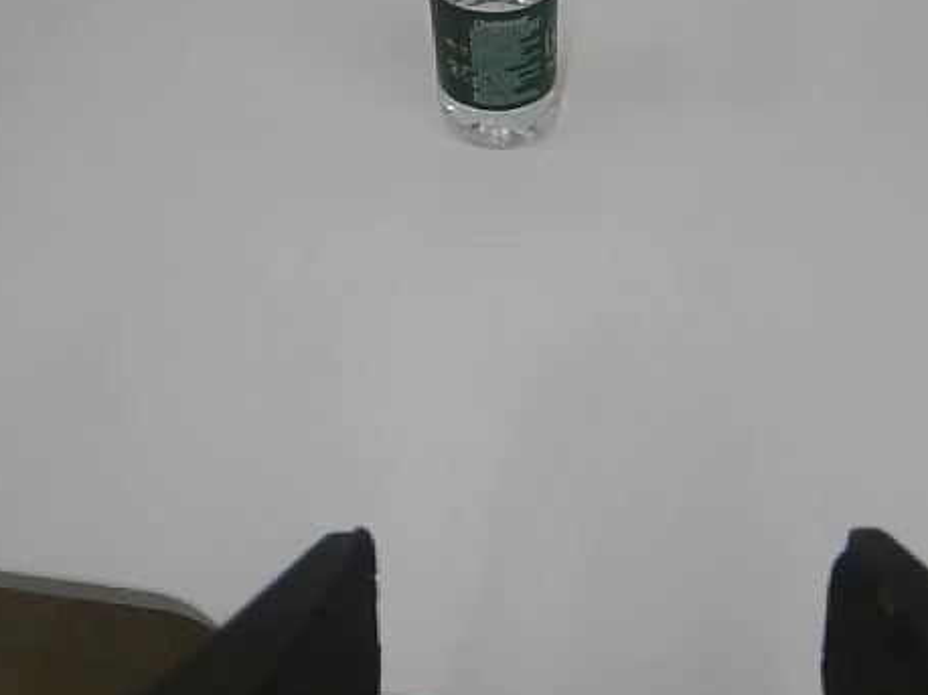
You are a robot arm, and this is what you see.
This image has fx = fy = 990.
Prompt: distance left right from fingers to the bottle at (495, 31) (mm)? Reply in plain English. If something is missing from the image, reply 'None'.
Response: That's 37 mm to the left.

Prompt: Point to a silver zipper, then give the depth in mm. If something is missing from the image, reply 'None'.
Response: None

